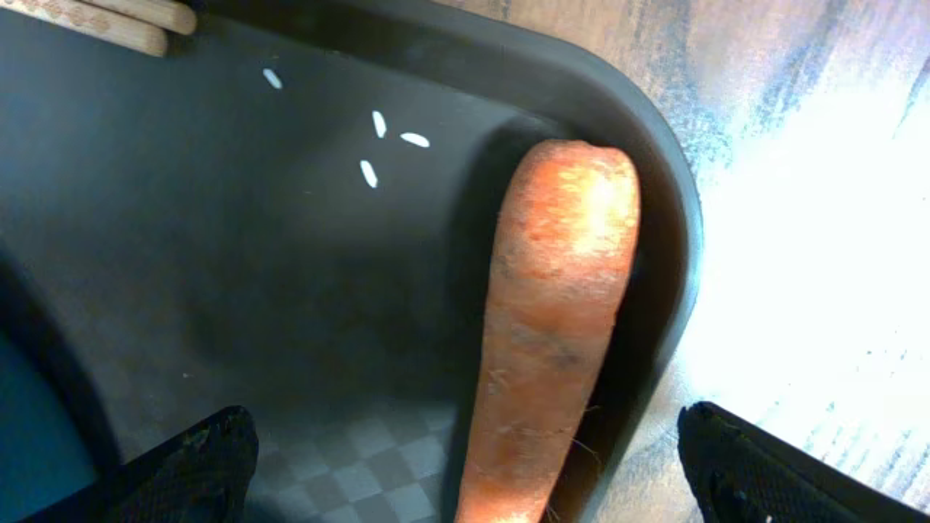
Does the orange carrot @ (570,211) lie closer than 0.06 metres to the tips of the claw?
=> Yep
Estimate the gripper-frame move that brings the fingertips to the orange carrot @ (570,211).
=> Right 0.020 metres, up 0.042 metres and forward 0.014 metres
